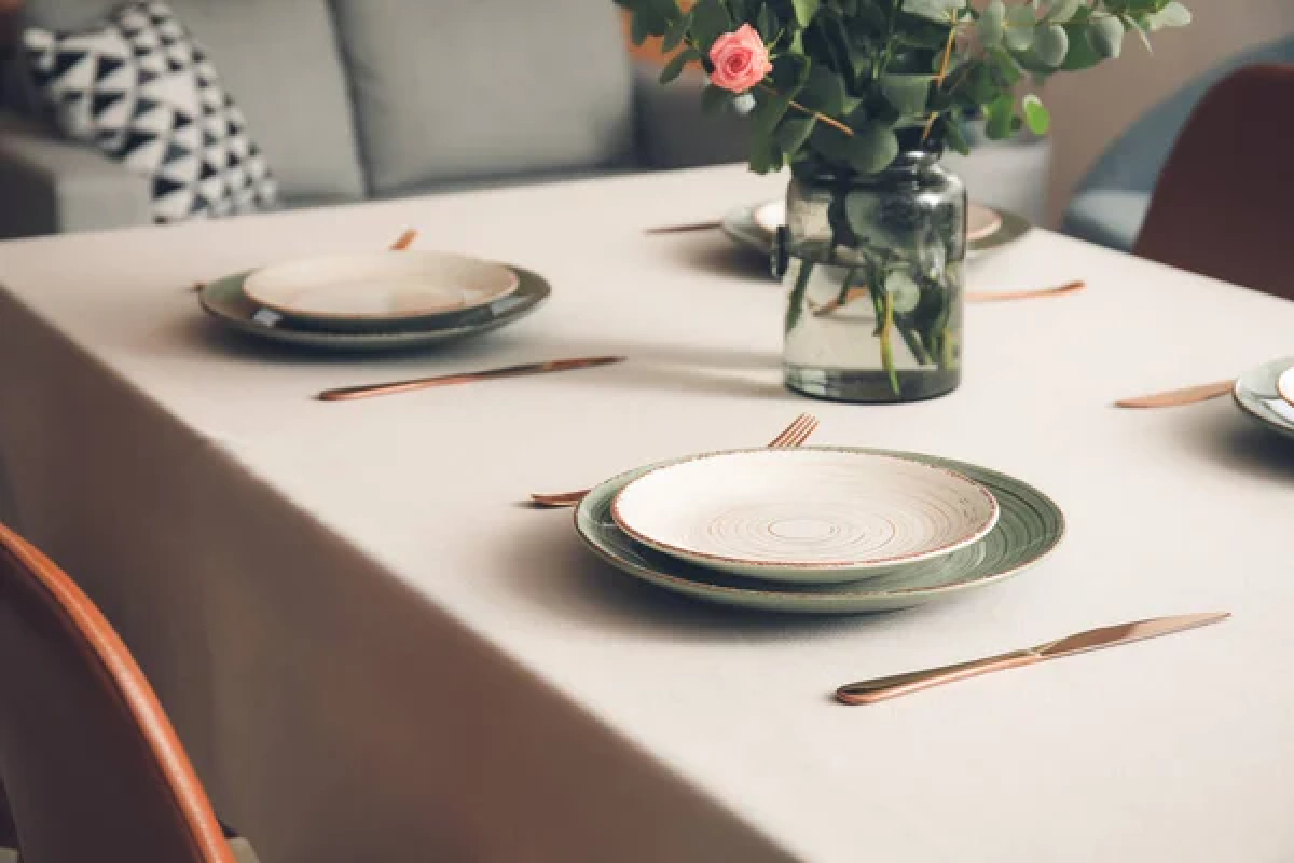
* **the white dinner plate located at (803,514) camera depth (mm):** 1490
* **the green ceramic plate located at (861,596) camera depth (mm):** 1353
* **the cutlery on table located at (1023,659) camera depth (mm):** 1325
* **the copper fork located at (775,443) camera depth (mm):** 1662
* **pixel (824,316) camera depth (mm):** 1748
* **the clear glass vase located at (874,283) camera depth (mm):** 1723
